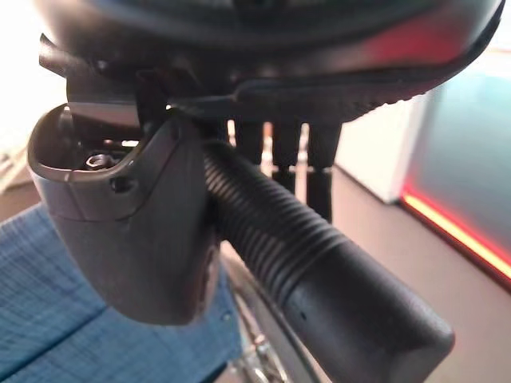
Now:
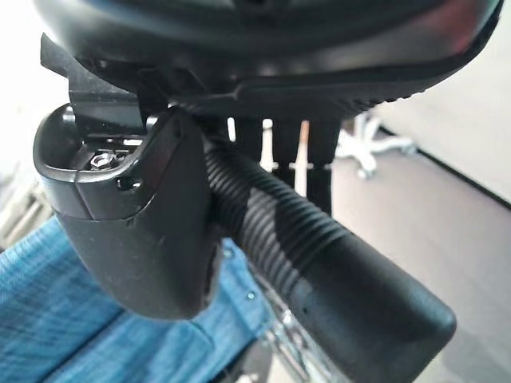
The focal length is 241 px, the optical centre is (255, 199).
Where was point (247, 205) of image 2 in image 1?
moved
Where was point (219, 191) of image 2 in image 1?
moved
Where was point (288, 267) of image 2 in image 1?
moved
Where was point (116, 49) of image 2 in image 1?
on the gripper
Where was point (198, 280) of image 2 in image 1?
on the gripper
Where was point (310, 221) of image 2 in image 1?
on the gripper
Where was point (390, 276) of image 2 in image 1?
on the gripper
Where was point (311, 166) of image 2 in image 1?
on the gripper
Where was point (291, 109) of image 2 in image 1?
on the gripper
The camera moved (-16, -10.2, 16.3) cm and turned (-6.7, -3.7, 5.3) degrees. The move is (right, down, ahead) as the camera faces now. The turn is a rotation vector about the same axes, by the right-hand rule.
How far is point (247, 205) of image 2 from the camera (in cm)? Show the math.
Match in image 1: it moved, so can't triangulate
Depth by eye: about 7.6 cm
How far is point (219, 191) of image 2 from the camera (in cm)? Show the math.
Match in image 1: it moved, so can't triangulate
Depth by eye: about 8.1 cm
